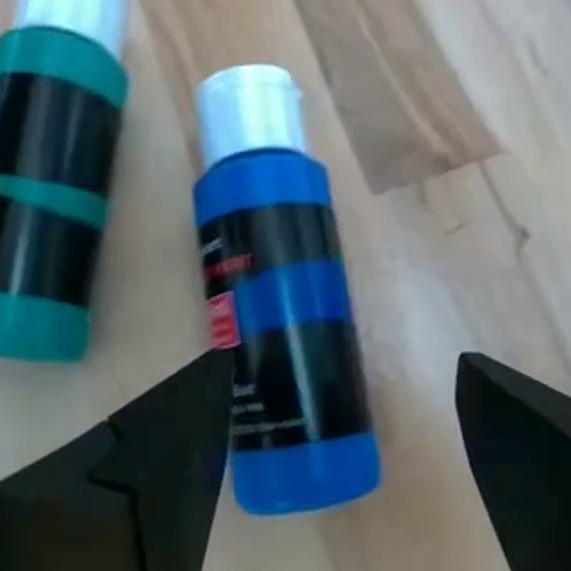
breadth of the blue bottle at <282, 354> ... 3 cm
range to the blue bottle at <282, 354> ... 12 cm
the teal bottle at <34, 202> camera depth ... 13 cm
length (the blue bottle at <282, 354>) ... 10 cm
